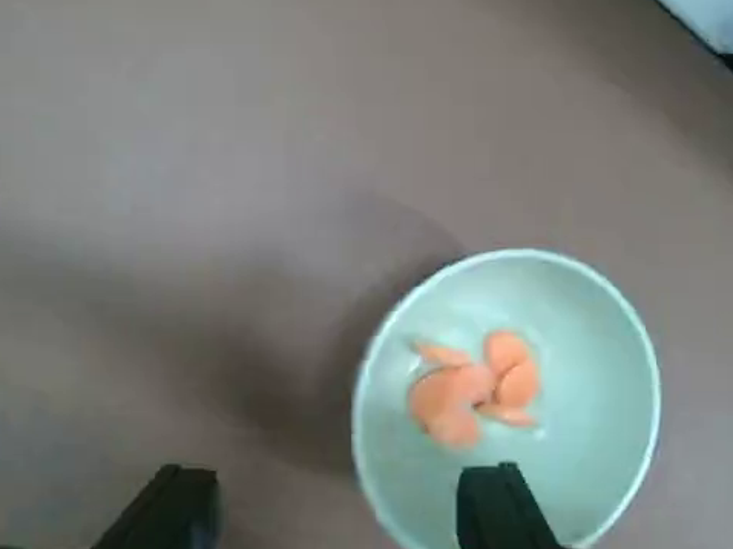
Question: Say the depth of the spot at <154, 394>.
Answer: 23.6 cm

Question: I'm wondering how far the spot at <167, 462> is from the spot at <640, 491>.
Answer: 22.3 cm

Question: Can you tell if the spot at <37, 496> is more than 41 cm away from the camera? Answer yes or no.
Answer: no

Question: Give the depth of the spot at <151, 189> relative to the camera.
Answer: 23.4 cm

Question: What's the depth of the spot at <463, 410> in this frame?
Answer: 25.3 cm

